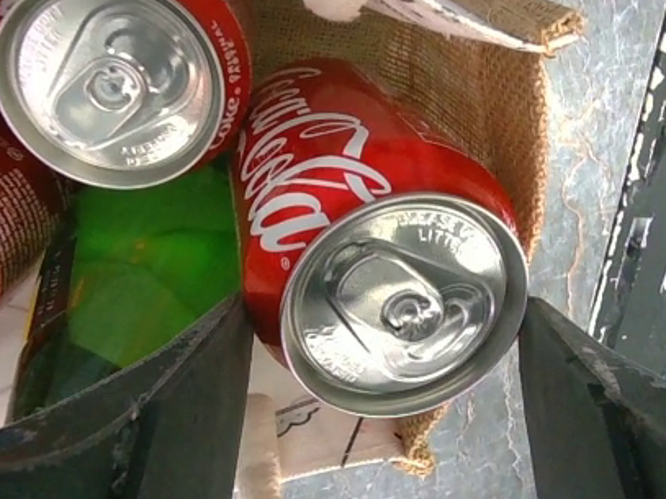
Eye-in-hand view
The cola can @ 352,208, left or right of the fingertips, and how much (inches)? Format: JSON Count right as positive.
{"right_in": -0.2}

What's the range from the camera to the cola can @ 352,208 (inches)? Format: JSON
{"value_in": 4.9}

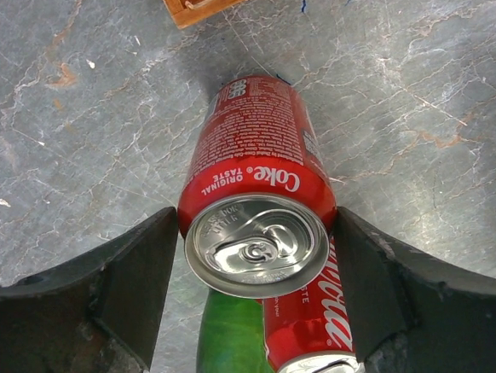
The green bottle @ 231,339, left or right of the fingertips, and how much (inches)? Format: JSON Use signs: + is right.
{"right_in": -0.7}

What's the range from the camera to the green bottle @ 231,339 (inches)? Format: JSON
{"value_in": 9.5}

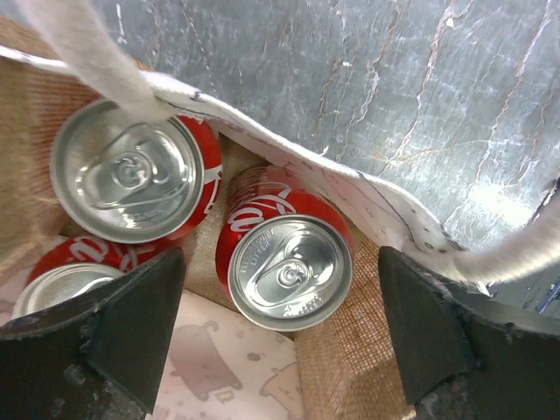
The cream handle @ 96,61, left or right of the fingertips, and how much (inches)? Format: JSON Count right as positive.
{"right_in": -1.3}

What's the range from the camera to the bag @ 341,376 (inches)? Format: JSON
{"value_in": 6.4}

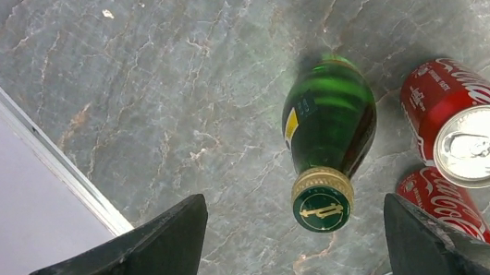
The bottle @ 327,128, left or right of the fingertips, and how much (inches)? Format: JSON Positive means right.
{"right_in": 0.7}

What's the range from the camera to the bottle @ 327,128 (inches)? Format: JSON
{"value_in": 7.8}

